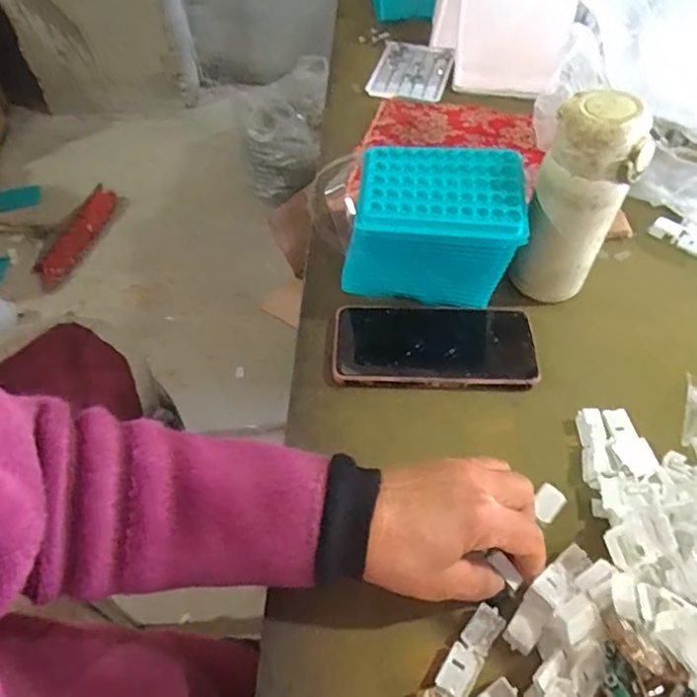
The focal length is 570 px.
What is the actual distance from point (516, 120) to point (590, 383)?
0.35m

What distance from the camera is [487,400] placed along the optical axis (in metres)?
0.46

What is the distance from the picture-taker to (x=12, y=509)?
251 mm

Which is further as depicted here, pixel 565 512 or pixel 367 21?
pixel 367 21

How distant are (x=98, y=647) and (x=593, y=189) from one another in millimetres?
477

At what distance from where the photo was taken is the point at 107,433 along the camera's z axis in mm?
330

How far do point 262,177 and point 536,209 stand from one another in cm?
125.5

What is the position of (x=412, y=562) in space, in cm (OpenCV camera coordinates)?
(3.5, 11.6, 31.2)

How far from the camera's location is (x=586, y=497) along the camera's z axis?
411 mm

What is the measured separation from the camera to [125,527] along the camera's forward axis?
31.1 centimetres

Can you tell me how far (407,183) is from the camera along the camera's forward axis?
448mm

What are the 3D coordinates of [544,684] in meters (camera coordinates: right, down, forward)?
(0.108, 0.186, 0.317)

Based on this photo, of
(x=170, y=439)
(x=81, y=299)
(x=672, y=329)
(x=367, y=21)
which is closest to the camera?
(x=170, y=439)

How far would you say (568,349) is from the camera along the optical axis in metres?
0.51

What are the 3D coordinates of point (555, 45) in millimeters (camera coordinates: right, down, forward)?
(240, -352, 666)

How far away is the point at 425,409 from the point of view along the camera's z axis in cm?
46.1

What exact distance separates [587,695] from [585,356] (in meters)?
0.27

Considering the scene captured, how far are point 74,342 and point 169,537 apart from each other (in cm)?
56.0

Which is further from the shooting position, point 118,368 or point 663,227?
point 118,368

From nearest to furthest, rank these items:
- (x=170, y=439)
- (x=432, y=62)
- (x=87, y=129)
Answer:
(x=170, y=439), (x=432, y=62), (x=87, y=129)

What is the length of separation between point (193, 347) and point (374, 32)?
806 millimetres

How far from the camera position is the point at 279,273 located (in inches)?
58.26

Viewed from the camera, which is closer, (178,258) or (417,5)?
(417,5)
